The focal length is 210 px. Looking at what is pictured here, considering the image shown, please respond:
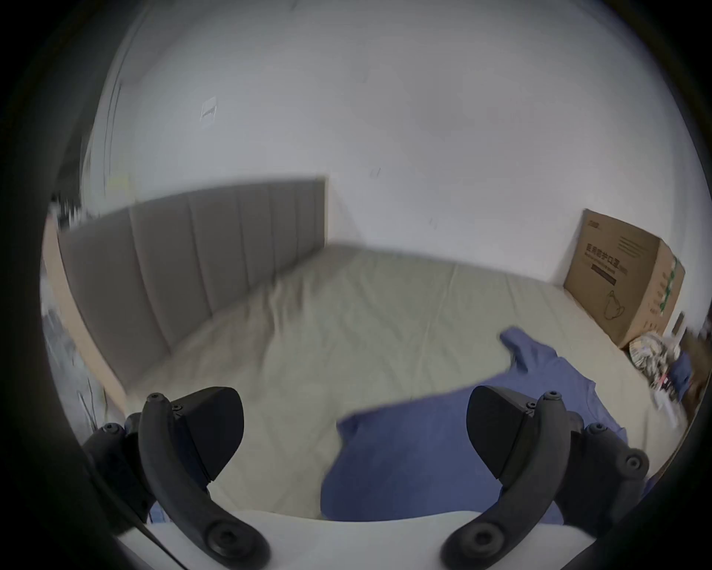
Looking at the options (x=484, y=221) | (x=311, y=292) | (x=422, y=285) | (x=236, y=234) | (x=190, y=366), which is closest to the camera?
(x=190, y=366)

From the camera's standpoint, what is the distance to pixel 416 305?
24.21 inches

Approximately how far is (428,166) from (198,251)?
1.020m

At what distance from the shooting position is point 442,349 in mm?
452

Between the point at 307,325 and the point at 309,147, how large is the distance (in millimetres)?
1027

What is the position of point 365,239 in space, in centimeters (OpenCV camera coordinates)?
(5.0, -25.9, 116.3)

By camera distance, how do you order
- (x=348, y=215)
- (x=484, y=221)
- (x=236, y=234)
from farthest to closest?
(x=348, y=215) > (x=484, y=221) > (x=236, y=234)

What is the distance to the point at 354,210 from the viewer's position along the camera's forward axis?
3.646 feet

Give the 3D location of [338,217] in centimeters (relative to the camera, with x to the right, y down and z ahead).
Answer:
(-10.3, -38.7, 115.5)

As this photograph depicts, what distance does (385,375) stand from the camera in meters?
0.384

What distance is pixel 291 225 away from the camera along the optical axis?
0.806 m

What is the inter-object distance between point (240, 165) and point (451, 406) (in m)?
1.669

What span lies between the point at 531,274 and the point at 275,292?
1.299m

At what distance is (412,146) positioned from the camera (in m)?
0.874

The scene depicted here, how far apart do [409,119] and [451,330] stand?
0.989 meters

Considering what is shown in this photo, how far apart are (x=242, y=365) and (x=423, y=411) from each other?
0.358m

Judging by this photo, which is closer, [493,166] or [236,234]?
[236,234]

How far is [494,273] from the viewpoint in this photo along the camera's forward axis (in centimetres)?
91.9

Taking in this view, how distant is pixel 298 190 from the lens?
31.36 inches

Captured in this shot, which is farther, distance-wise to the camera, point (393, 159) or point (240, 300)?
point (393, 159)

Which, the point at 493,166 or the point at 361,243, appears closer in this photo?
the point at 493,166

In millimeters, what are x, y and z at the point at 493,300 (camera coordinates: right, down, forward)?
(502, 55, 666)

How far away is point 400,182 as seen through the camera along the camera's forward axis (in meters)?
0.976
